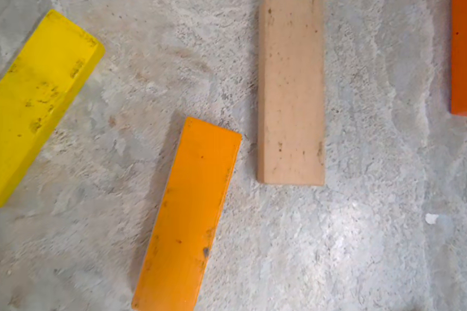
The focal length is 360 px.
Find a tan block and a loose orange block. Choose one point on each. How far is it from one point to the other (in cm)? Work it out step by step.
Tan block: pixel (292, 90), depth ≈ 17.0 cm
Loose orange block: pixel (187, 223), depth ≈ 16.3 cm
Gap in the image plane ≈ 7.6 cm
Depth gap = 17.0 - 16.3 = 0.7 cm
Straight-line distance = √(gap in the image plane² + depth gap²) = √(7.6² + 0.7²) = 7.6 cm
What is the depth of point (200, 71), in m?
0.182
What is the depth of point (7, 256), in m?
0.167
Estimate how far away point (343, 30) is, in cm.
18.9
